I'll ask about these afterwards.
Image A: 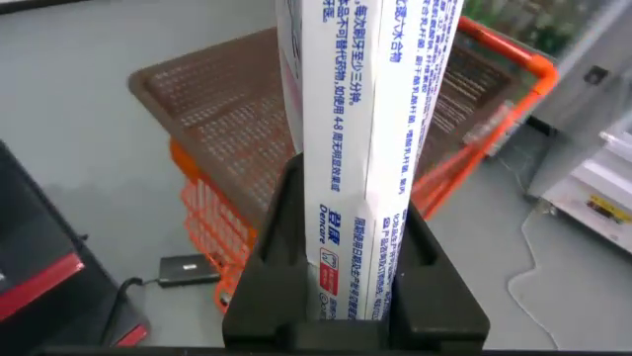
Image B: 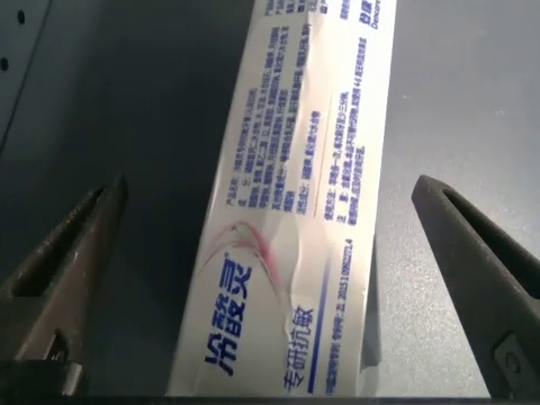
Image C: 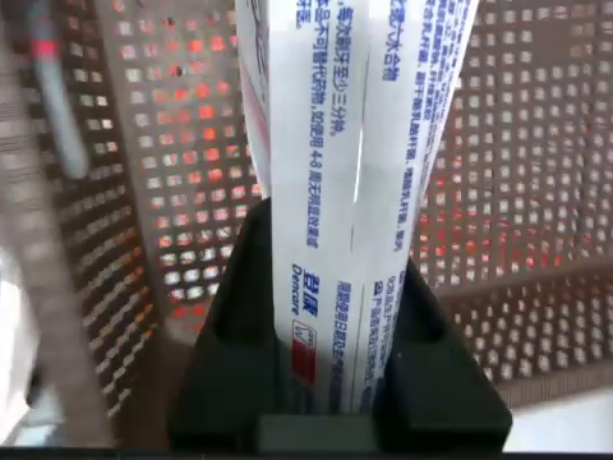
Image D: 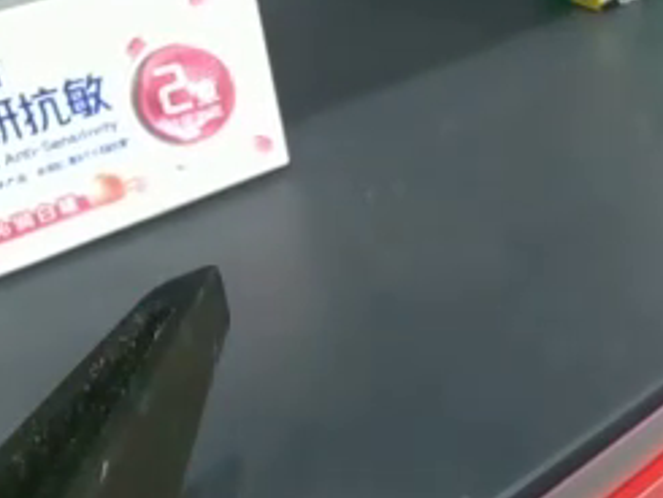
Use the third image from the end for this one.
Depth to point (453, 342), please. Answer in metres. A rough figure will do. 0.14
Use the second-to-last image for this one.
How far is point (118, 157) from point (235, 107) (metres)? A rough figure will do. 0.07
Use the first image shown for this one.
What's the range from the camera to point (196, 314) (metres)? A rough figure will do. 1.03
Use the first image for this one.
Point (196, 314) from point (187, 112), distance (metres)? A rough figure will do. 0.78
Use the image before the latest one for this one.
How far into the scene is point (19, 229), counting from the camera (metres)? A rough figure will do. 0.16
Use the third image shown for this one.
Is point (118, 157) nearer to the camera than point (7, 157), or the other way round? point (7, 157)
